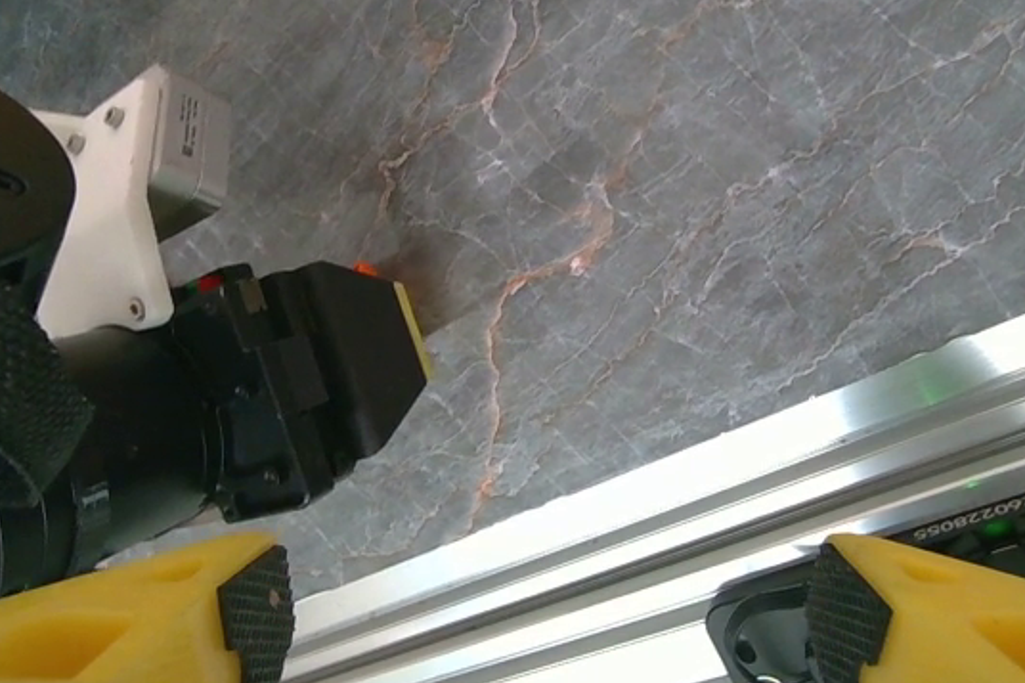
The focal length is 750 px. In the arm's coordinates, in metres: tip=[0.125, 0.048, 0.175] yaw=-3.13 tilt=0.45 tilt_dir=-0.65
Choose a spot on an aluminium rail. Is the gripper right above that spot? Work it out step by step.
Aluminium rail: at (729, 484)
Where the gripper would land: (728, 304)
Offset right in the image ≈ 0.003 m
Offset up in the image ≈ -0.063 m
Image right, in the arm's axes = (cos(yaw), sin(yaw)) = (cos(-3.13), sin(-3.13)) = (-1.000, -0.012)
Image up, in the arm's axes = (-sin(yaw), cos(yaw)) = (0.012, -1.000)
Move = offset right × image right + offset up × image up = 0.003 × (-1.000, -0.012) + (-0.063) × (0.012, -1.000) = (-0.004, 0.063) m
Goal = tip + move = (0.125, 0.048) + (-0.004, 0.063) = (0.121, 0.111) m
Distance to move = √((-0.004)² + 0.063²) = 0.063 m
Lined up (within 0.02 m)? 0.063 ≥ 0.02, so no
